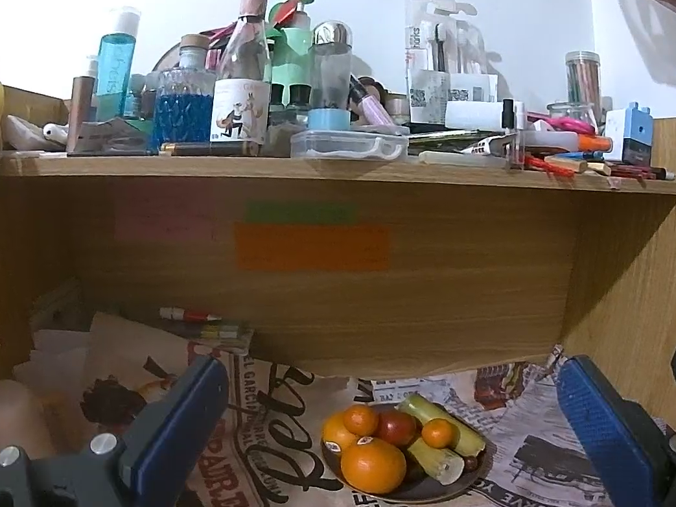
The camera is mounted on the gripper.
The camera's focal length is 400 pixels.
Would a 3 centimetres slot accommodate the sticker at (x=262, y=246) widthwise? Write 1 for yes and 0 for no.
0
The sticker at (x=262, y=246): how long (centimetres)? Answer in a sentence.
The physical length of the sticker at (x=262, y=246) comes to roughly 20.8 centimetres.
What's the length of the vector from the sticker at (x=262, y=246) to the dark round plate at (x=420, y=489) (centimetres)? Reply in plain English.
Straight-line distance, the sticker at (x=262, y=246) to the dark round plate at (x=420, y=489): 35.4 centimetres.
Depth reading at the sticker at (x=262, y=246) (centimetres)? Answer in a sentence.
The sticker at (x=262, y=246) sits 50.3 centimetres from the camera.
